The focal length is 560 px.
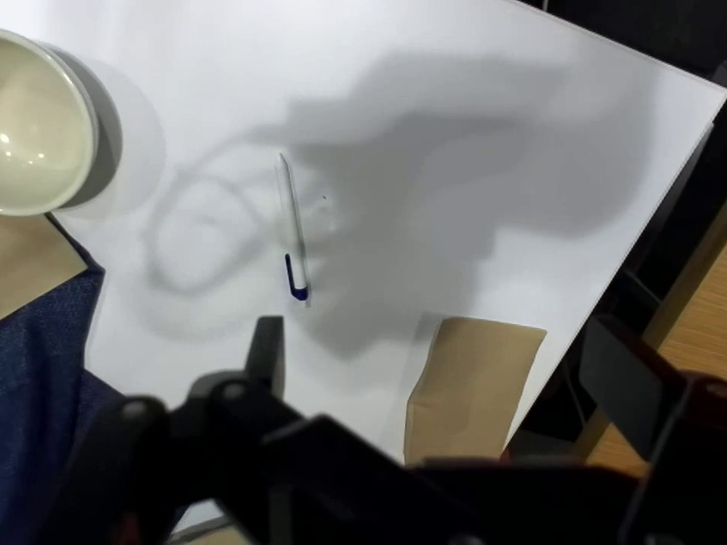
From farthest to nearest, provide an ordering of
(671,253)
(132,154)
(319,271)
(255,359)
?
(671,253), (319,271), (132,154), (255,359)

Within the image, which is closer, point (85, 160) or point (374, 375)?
point (85, 160)

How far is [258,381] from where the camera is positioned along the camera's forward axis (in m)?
0.122

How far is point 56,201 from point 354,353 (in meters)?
0.295

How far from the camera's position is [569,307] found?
1.758ft

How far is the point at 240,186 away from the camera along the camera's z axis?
465 millimetres

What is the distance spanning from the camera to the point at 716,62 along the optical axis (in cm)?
123.4

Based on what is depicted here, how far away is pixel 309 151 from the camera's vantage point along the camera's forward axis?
456 millimetres

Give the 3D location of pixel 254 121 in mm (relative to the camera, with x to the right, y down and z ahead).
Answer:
(-88, -121, 442)

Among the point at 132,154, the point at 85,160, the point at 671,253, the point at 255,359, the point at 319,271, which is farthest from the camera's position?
the point at 671,253

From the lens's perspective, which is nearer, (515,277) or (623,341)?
(623,341)

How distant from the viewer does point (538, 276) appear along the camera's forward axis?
1.704 feet

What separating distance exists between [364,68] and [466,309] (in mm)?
238

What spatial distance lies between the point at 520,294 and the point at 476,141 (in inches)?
6.02

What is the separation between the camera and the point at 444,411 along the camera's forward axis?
0.580 meters

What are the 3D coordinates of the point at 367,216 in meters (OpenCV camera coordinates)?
(0.003, -0.049, 0.484)

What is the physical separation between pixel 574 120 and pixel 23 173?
0.439 metres

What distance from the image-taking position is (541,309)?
1.754 ft

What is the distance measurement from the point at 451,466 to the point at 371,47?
0.387m

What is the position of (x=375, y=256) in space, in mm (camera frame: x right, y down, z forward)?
(11, -15, 501)

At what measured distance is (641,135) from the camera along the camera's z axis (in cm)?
46.9

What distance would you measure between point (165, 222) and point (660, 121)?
418 mm
